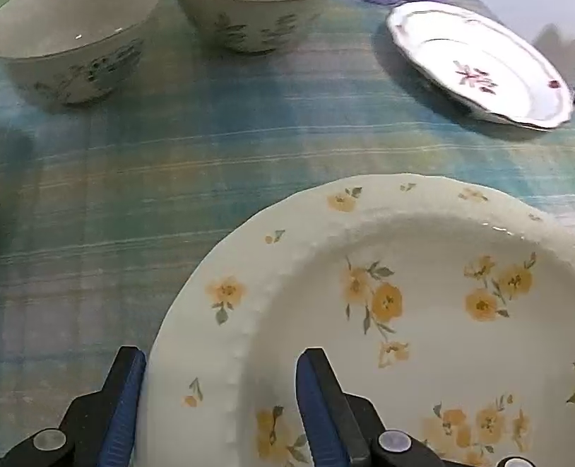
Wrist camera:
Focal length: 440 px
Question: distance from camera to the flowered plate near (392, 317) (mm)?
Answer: It's about 158 millimetres away.

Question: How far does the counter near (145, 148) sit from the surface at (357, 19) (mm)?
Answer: Best guess: 253 millimetres.

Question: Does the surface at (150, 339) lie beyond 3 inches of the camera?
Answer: Yes

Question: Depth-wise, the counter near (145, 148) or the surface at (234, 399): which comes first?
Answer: Closer: the surface at (234, 399)

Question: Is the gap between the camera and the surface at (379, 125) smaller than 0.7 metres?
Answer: Yes

